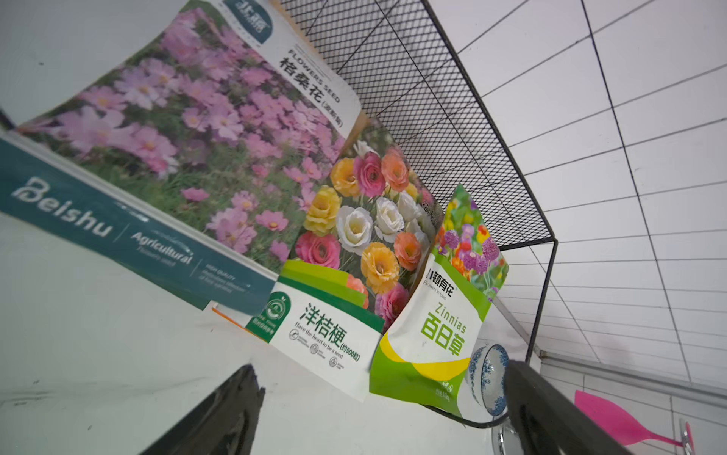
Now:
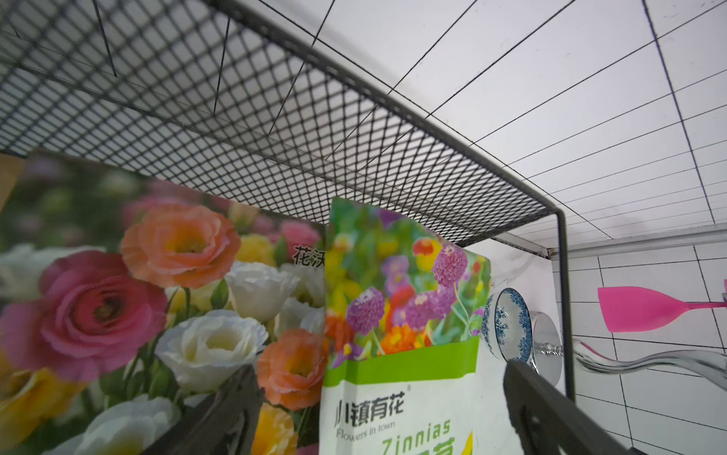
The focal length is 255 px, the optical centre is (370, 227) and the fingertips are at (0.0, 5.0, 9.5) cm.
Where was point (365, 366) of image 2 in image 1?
[444, 260]
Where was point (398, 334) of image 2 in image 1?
[458, 262]
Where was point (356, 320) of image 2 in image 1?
[448, 239]
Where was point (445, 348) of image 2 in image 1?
[474, 290]
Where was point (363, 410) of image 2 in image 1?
[438, 278]
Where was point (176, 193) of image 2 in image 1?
[398, 152]
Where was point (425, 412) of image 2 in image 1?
[458, 309]
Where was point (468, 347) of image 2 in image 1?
[484, 300]
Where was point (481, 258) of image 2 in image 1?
[504, 260]
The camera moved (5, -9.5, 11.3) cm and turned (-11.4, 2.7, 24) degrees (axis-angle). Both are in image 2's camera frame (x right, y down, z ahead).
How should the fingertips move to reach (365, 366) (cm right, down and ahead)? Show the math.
Same point in image 1: (444, 260)
Lens distortion: small
Without the rotation = (444, 260) rotated by (11.4, -2.7, -24) degrees = (428, 180)
Parallax in y = 180 - 366 = -186 px
Pixels from centre = 180 - 227 = -47 px
Depth = (focal length · move down - pixels from centre · move ahead) / parallax = (255 · (-9.5) - (-47) · 11.3) / (-186) = (-2422.5 - (-531.1)) / (-186) = -1891.4 / (-186) = 10.2 cm
Right of the camera ≈ -0.2 cm
Down from the camera ≈ 5.2 cm
Offset = (right, down, depth) - fingertips = (-0.2, 5.2, 10.2) - (0.0, 5.0, 9.5) = (-0.2, 0.2, 0.7) cm
Between the fingers? maybe
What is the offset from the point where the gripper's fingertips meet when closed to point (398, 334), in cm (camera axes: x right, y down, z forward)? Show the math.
Same point in image 1: (458, 262)
Lens distortion: small
Without the rotation = (458, 262) rotated by (11.4, -2.7, -24) degrees = (442, 176)
Parallax in y = 176 - 334 = -158 px
Pixels from centre = 176 - 227 = -51 px
Depth = (focal length · move down - pixels from centre · move ahead) / parallax = (255 · (-9.5) - (-51) · 11.3) / (-158) = (-2422.5 - (-576.3)) / (-158) = -1846.2 / (-158) = 11.7 cm
Right of the camera ≈ 1.2 cm
Down from the camera ≈ 4.6 cm
Offset = (right, down, depth) - fingertips = (1.2, 4.6, 11.7) - (0.0, 5.0, 9.5) = (1.2, -0.4, 2.2) cm
Between the fingers? no
